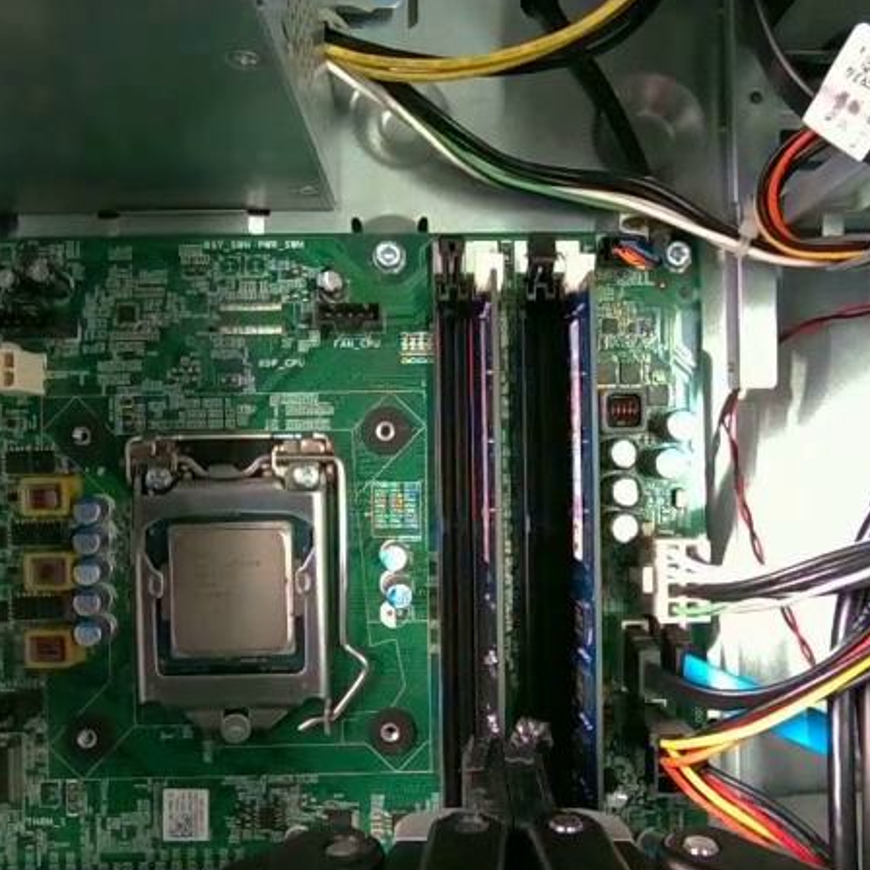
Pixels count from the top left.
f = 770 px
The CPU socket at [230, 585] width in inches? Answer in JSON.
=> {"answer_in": 2}
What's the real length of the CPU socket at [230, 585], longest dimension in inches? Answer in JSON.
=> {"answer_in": 3}
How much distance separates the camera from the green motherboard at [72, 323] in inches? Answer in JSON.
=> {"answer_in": 7}
